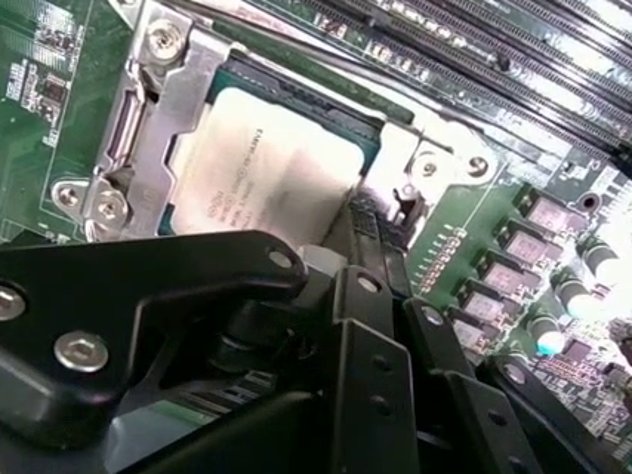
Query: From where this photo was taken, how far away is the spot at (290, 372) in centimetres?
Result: It's about 10.6 cm away.
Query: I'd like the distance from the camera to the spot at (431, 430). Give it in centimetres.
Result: About 9.5 cm.
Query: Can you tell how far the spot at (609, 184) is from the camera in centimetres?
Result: 15.2 cm or so.
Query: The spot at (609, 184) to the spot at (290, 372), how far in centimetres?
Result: Estimated: 10.1 cm.
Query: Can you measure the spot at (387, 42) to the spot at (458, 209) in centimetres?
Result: Roughly 4.7 cm.
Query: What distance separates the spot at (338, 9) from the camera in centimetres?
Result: About 13.6 cm from the camera.
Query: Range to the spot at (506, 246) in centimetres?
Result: It's roughly 15.4 cm from the lens.
